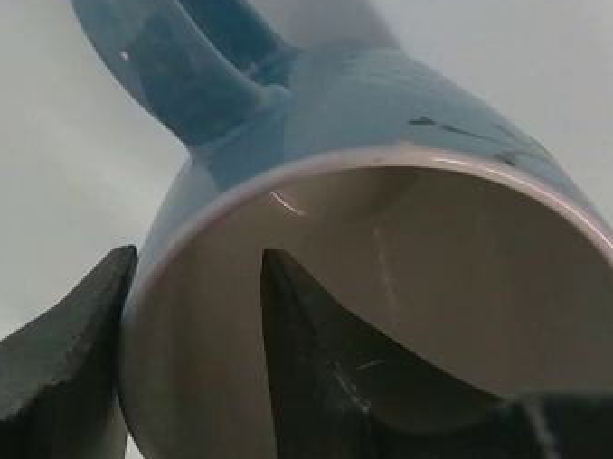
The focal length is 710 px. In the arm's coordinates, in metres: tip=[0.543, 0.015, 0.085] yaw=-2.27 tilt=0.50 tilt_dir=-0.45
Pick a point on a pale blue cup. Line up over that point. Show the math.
Pale blue cup: at (339, 154)
Spot straight below the gripper: (199, 260)
Offset right in the picture: about 0.025 m
Offset up in the picture: about 0.042 m
Picture right, in the arm's axes = (cos(yaw), sin(yaw)) = (cos(-2.27), sin(-2.27)) = (-0.644, -0.765)
Picture up, in the arm's axes = (-sin(yaw), cos(yaw)) = (0.765, -0.644)
Move = offset right * picture right + offset up * picture up = 0.025 * (-0.644, -0.765) + 0.042 * (0.765, -0.644) = (0.016, -0.046) m
New position = tip + move = (0.543, 0.015) + (0.016, -0.046) = (0.559, -0.031) m
Distance to move = sqrt(0.016^2 + (-0.046)^2) = 0.049 m
Already lined up (within 0.02 m)? 0.049 >= 0.02, so no
